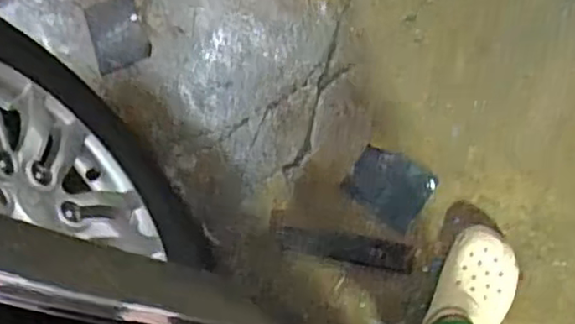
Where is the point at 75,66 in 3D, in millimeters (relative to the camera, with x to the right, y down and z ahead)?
(-423, -190, 1329)

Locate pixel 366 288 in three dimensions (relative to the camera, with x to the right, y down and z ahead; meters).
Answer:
(0.139, 0.221, 1.174)

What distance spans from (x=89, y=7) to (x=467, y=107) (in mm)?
778

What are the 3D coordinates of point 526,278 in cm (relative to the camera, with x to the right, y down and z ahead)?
(40.5, 19.6, 113.7)

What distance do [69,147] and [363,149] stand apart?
0.504 m

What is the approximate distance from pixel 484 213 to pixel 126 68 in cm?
73.1

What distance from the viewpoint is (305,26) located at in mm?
1245

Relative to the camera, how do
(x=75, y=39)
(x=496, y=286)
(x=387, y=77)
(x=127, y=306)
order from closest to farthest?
(x=127, y=306)
(x=496, y=286)
(x=387, y=77)
(x=75, y=39)

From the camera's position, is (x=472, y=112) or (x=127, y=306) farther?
(x=472, y=112)

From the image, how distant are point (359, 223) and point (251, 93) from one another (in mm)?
314

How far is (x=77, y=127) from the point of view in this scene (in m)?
1.119

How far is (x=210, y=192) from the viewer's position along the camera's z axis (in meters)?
1.261

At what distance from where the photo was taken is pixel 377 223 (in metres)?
1.183

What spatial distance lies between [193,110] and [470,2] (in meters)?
0.548

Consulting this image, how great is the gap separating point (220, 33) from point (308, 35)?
0.176 metres

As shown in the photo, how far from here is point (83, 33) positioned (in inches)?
53.14

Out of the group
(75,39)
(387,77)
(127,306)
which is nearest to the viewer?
(127,306)

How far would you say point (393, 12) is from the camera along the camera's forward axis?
1205 mm

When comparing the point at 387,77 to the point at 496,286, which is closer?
the point at 496,286

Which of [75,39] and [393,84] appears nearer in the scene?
[393,84]

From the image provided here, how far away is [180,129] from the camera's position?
1.281m

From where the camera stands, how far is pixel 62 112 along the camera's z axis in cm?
110.6

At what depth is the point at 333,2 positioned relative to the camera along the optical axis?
1.239 metres
